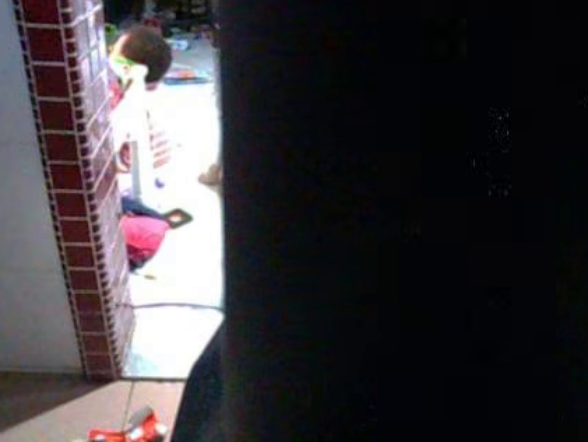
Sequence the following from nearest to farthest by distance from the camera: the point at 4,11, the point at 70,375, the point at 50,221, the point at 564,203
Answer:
the point at 564,203 → the point at 4,11 → the point at 50,221 → the point at 70,375

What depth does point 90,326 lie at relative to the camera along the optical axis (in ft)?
3.275

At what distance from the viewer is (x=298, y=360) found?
65mm

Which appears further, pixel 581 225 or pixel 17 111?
pixel 17 111

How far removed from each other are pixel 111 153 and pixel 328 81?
0.955 metres

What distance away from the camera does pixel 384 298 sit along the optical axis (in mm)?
64

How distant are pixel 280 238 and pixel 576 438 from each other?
4.8 cm

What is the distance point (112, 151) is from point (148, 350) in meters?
0.423

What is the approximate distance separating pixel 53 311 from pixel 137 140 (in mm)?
570

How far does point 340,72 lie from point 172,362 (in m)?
1.138

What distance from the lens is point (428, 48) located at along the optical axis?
0.176 feet

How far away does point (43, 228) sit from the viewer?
89.0 cm

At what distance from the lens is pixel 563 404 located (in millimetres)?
71

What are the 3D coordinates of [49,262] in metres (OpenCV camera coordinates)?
(-0.399, 0.067, 0.925)

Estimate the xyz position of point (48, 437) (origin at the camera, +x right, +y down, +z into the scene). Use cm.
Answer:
(-42.0, 36.9, 97.2)

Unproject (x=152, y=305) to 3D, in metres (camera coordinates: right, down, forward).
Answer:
(-0.312, 0.186, 1.261)

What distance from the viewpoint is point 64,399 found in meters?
1.039

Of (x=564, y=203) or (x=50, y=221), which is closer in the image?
(x=564, y=203)

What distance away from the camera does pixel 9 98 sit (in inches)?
30.40

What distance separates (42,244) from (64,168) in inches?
6.17

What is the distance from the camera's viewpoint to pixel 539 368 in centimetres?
6.9

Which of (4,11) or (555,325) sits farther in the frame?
(4,11)

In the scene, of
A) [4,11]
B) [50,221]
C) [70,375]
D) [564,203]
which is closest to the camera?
[564,203]
